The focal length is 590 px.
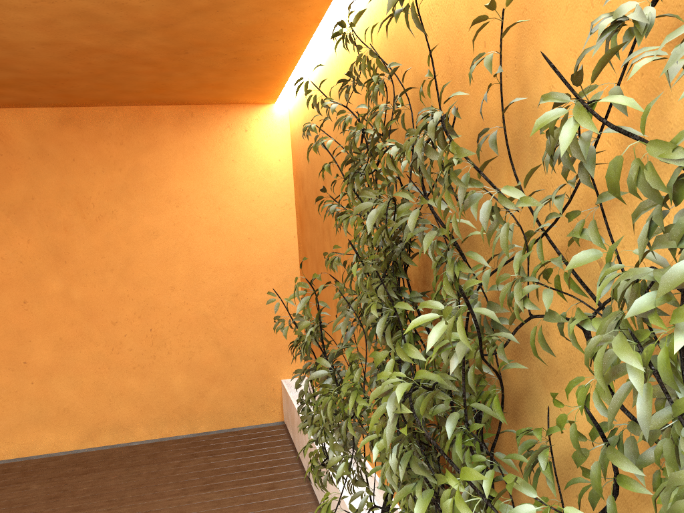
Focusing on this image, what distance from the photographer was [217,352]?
549cm

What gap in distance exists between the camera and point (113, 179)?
17.1 ft

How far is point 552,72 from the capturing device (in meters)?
1.45

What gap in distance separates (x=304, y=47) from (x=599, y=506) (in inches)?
127

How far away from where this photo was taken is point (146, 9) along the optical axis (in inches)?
119

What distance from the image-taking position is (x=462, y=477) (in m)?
1.08

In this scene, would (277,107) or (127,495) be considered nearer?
(127,495)

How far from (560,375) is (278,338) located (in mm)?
4288

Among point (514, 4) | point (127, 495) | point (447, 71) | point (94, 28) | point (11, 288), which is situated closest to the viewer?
point (514, 4)

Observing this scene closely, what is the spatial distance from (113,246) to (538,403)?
14.6 ft

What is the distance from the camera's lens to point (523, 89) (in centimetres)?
159

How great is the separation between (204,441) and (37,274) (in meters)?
2.05

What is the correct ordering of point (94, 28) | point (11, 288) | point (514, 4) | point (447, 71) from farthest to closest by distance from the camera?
point (11, 288), point (94, 28), point (447, 71), point (514, 4)

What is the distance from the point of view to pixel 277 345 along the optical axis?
5616mm

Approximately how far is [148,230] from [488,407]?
14.8 feet

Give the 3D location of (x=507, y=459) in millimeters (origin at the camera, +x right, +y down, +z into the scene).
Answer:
(434, 534, 1556)

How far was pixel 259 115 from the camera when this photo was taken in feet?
18.0

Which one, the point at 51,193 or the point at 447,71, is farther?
the point at 51,193

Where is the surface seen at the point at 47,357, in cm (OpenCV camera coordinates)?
(-257, 88, 516)

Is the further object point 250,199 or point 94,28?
point 250,199

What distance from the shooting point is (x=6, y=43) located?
11.1 feet

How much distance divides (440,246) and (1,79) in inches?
150

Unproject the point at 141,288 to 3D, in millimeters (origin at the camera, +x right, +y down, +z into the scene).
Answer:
(-1800, 285, 5313)
